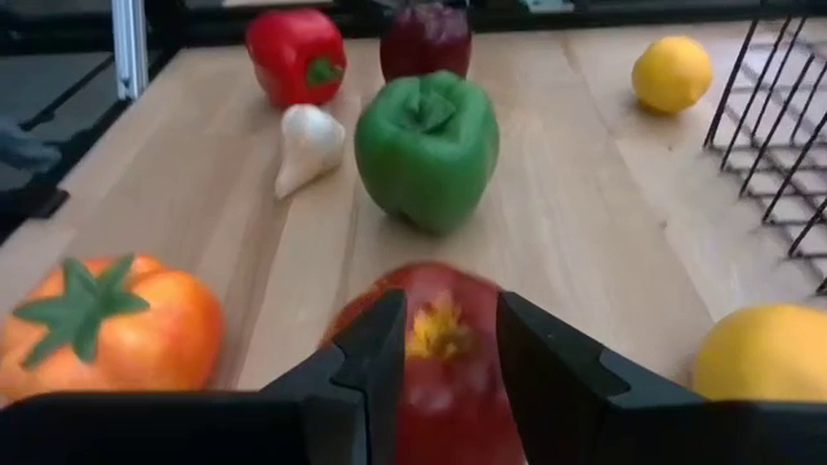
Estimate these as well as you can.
Sweeping your eyes across this photo in one direction, from which side, left or right, should you start so that the lemon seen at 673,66 is seen before the green pepper seen at 427,137?
Answer: Right.
From the camera's view, which way should the gripper move to get away from the lemon: right or left?
Answer: Left.
If depth is the z coordinate along the optical axis, pointing away from the lens, is the depth of the green pepper seen at 427,137 lower than that of the lemon?
Answer: Yes.
Flicking between left and right images of a stereo camera here, which would appear to jump more: the green pepper seen at 427,137 or the lemon?
Answer: The green pepper.
